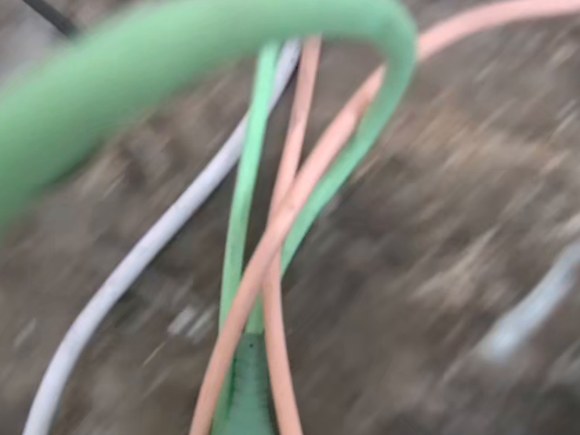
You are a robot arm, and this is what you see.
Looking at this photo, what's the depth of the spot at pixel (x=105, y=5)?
120 millimeters
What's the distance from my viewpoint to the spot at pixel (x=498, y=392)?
109 millimeters
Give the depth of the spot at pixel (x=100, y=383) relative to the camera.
103 millimeters
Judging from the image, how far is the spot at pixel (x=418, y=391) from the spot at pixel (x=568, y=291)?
37 millimeters
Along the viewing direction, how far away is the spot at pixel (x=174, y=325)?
107 millimeters
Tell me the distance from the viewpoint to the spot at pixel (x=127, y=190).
112 millimeters
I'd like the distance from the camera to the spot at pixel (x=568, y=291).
115 millimeters
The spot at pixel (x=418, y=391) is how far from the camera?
108 millimeters
